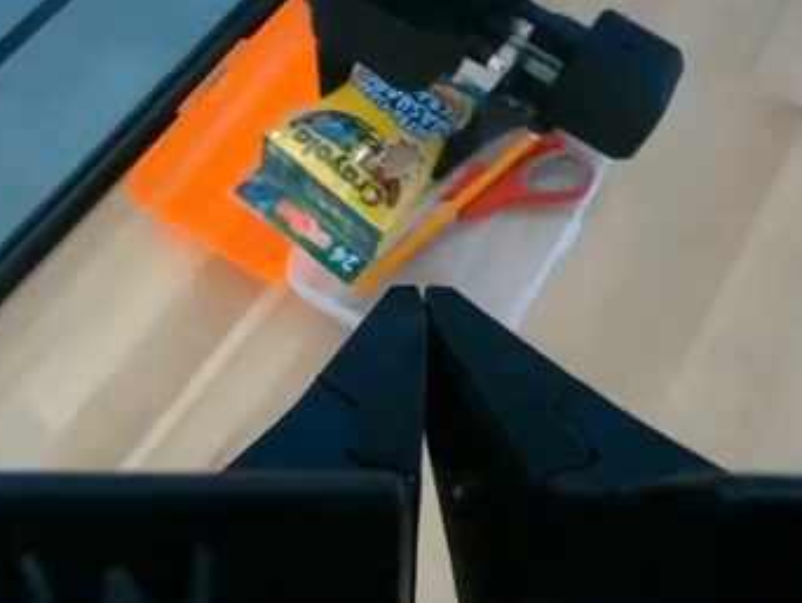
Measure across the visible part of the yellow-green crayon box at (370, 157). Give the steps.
Real size ≈ 6.5 cm
Endpoints: (311, 108), (423, 201)
Apparent size = √((423 - 311)² + (201 - 108)²) = 146 px
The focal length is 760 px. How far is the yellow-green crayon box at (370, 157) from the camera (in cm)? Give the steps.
Depth = focal length · real size / apparent size = 760 · 6.5 / 146 = 33.8 cm
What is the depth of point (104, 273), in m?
0.505
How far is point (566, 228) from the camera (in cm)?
47.6
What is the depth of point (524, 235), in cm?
47.6
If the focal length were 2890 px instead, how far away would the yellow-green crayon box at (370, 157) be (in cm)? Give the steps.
Depth = focal length · real size / apparent size = 2890 · 6.5 / 146 = 128.7 cm
